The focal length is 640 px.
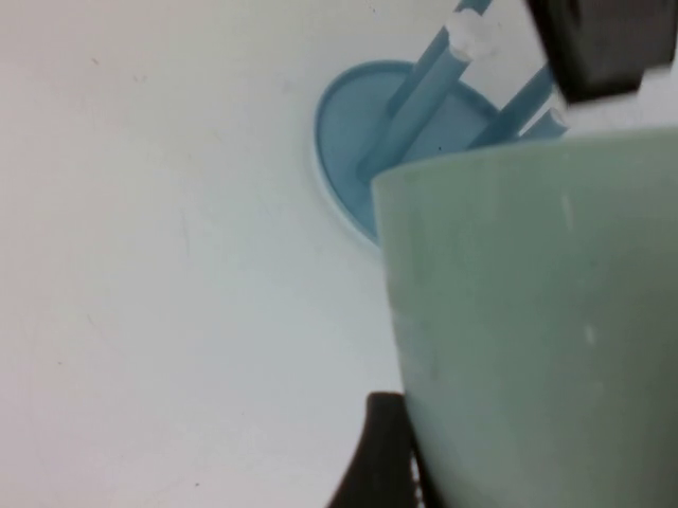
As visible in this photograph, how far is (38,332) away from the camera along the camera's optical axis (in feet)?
1.107

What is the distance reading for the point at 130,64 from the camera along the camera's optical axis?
43.2 cm

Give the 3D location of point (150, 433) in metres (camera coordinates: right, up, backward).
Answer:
(-0.094, -0.090, -0.336)

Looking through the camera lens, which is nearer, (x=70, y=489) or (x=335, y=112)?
(x=70, y=489)

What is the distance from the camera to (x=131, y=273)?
369 millimetres

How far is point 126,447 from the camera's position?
0.329 meters

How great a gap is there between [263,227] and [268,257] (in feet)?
0.073

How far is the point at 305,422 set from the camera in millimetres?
367

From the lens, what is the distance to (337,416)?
37.4cm

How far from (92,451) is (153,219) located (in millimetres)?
138

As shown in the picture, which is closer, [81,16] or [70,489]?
[70,489]

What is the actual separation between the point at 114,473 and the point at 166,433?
0.031 meters

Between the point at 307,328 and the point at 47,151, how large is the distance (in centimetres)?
18.8

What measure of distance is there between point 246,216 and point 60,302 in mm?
123

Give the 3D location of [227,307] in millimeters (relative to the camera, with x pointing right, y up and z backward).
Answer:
(-62, -28, -382)

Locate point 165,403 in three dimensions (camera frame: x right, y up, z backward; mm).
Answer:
(-88, -77, -345)

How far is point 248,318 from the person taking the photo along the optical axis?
0.384 metres

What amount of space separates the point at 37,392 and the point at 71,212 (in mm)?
106

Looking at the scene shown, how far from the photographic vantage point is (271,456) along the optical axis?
352mm

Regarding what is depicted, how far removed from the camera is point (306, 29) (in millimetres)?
506
